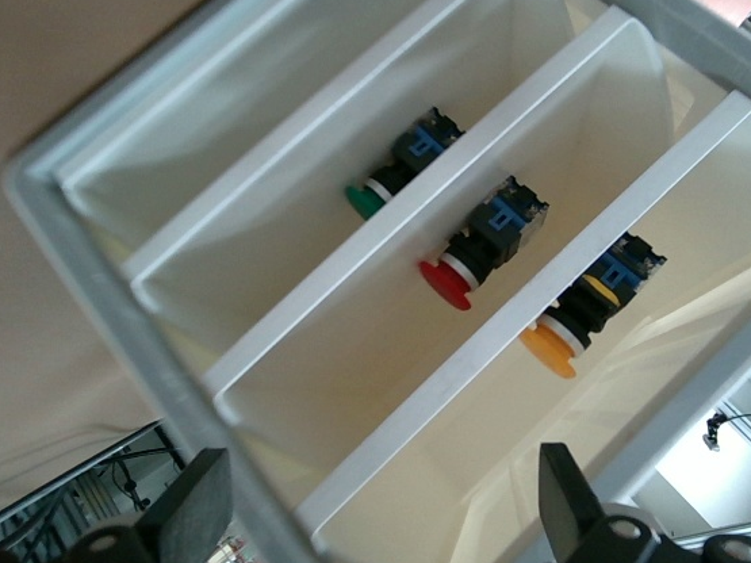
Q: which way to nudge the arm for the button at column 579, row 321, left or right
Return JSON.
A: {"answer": "right"}
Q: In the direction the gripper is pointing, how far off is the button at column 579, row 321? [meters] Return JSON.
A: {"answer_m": 0.104}
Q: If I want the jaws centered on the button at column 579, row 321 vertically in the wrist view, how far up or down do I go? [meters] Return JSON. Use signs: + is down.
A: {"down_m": -0.022}
